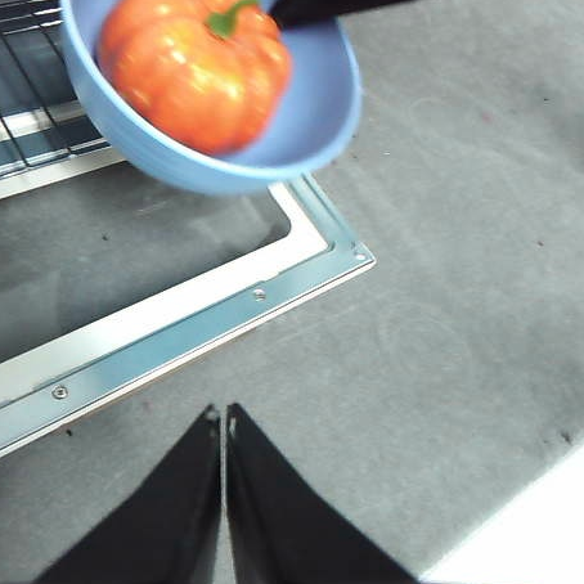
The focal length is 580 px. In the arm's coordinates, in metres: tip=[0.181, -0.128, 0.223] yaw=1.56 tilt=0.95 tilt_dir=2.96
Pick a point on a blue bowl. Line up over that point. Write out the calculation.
Blue bowl: at (305, 126)
Where the gripper would land: (136, 560)
Offset right in the image ≈ 0.058 m
Offset up in the image ≈ 0.180 m
Image right, in the arm's axes = (cos(yaw), sin(yaw)) = (cos(1.56), sin(1.56)) = (0.011, 1.000)
Image up, in the arm's axes = (-sin(yaw), cos(yaw)) = (-1.000, 0.011)
Move = offset right × image right + offset up × image up = 0.058 × (0.011, 1.000) + 0.180 × (-1.000, 0.011) = (-0.179, 0.060) m
Target = tip + move = (0.181, -0.128) + (-0.179, 0.060) = (0.002, -0.068) m
Distance to move = √((-0.179)² + 0.060²) = 0.189 m
Lined up before moving (within 0.02 m)? 0.189 ≥ 0.02, so no
